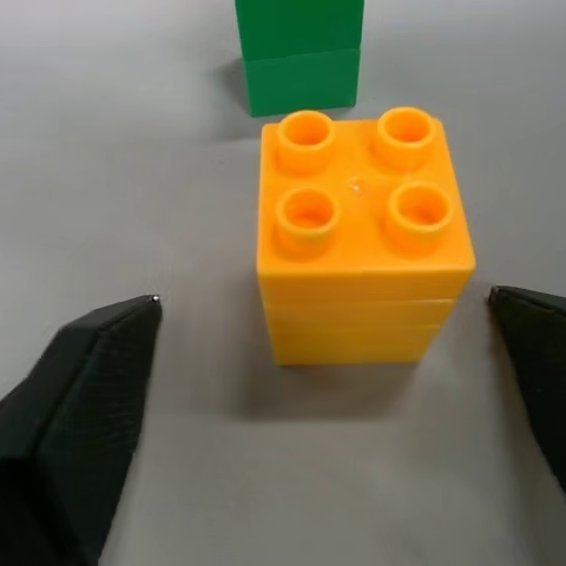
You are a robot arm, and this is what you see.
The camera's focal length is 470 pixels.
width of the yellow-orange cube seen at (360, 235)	3.0 centimetres
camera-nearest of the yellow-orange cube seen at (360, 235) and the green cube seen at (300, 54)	The yellow-orange cube
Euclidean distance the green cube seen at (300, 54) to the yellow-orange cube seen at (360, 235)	6.8 centimetres
